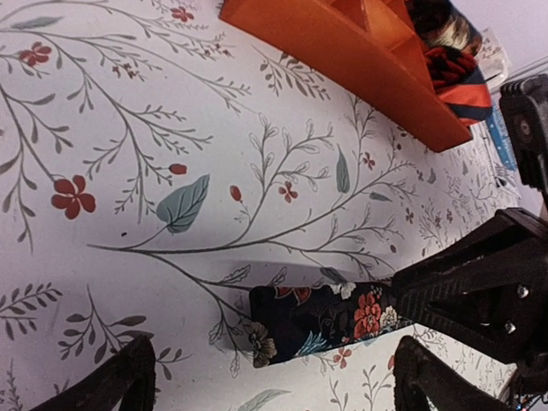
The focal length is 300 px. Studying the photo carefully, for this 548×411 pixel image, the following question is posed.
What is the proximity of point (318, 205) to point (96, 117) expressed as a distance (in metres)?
0.129

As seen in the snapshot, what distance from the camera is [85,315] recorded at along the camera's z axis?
0.096 meters

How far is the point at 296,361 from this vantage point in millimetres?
144

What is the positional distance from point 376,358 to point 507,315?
93 mm

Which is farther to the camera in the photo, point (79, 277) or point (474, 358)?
point (474, 358)

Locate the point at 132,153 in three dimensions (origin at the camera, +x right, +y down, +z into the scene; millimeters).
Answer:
(-63, -23, 122)

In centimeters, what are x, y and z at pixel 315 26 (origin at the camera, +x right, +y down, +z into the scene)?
(2.7, -11.6, 17.1)

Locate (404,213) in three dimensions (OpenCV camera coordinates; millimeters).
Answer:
(108, 7, 234)

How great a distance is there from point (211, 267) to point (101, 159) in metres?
0.068

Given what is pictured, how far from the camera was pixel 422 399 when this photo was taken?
76mm

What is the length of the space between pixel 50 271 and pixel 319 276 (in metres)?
0.134

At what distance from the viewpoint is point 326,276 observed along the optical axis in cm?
16.9

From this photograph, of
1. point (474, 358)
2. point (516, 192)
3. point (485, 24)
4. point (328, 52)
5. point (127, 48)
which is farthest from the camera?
point (516, 192)

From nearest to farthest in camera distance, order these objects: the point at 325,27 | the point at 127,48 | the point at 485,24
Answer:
1. the point at 127,48
2. the point at 325,27
3. the point at 485,24

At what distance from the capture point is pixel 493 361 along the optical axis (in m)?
0.319

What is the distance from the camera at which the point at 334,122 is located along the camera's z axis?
207 mm

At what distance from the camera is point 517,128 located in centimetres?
11.0

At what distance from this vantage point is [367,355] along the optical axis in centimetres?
17.4

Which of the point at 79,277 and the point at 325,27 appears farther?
the point at 325,27

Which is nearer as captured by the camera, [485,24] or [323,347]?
[323,347]

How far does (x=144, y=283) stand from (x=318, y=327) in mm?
79

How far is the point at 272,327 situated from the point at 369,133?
0.567 feet

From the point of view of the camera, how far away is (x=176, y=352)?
0.369 feet
